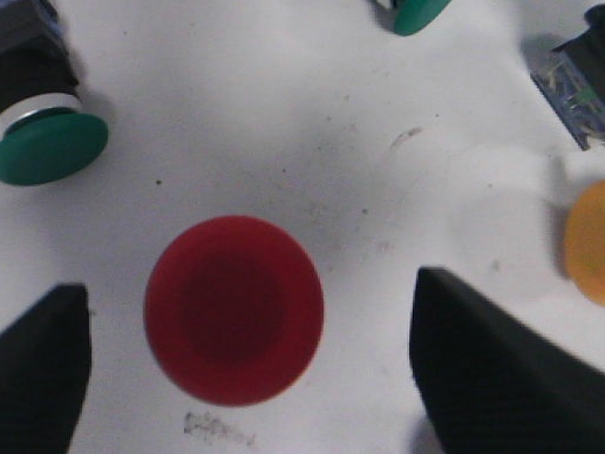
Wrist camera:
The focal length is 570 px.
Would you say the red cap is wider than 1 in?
yep
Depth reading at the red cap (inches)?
5.0 in
